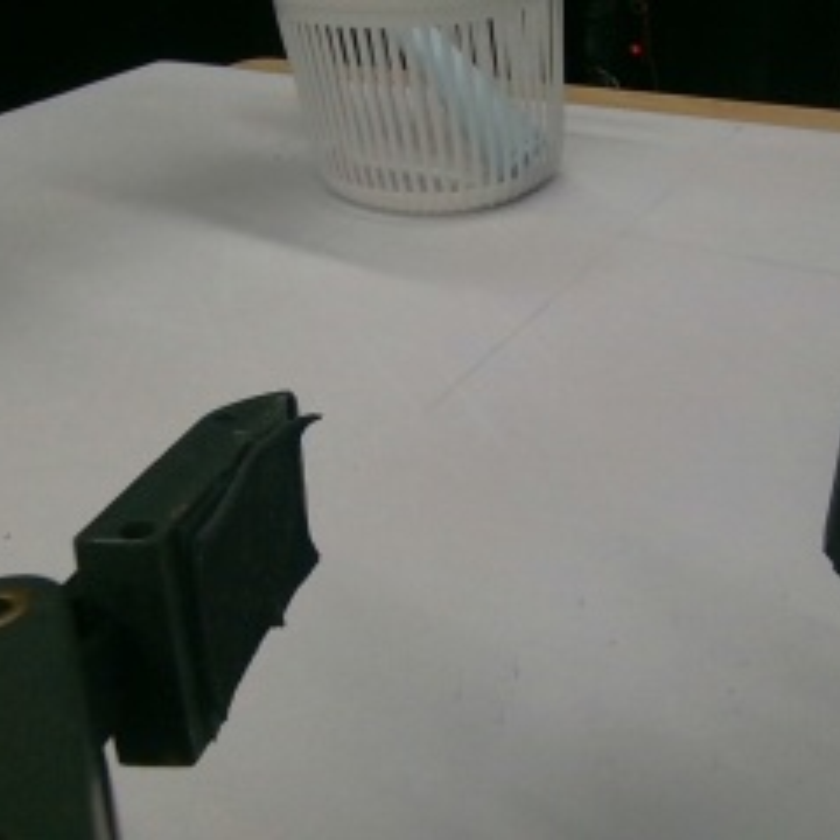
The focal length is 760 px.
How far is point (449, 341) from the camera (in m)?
0.262
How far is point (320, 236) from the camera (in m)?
0.338
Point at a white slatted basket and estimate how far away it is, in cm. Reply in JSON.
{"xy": [428, 75], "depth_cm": 29.8}
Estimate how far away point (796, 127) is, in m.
0.395
